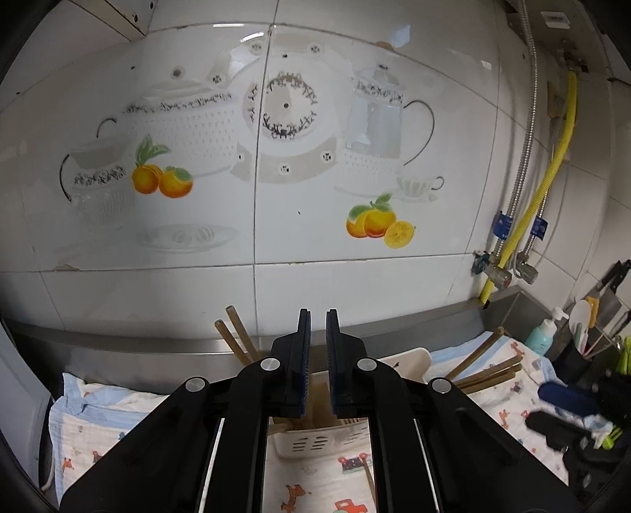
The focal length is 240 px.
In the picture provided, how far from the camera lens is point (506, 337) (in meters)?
0.422

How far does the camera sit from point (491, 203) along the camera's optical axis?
32.3 cm

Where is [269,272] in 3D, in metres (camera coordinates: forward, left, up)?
(0.268, 0.055, -0.020)

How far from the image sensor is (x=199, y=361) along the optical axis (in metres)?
0.264

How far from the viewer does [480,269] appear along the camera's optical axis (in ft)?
1.237

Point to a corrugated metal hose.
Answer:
(525, 146)

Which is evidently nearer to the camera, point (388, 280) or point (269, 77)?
point (269, 77)

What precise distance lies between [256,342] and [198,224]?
16.8cm

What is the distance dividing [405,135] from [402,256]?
0.157 meters

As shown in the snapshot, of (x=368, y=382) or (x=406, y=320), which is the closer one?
(x=368, y=382)

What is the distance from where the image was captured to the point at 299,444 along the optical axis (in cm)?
20.0

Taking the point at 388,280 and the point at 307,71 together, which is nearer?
the point at 307,71

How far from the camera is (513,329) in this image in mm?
482

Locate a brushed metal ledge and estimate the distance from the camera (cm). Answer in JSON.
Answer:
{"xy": [118, 347], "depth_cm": 22.7}

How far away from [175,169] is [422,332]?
42.1 centimetres

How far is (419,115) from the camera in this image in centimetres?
22.6

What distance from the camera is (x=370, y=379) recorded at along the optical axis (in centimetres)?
7.2

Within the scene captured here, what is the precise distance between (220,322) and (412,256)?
0.856 ft

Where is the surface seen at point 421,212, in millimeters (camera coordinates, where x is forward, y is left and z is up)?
(289, -133, 55)
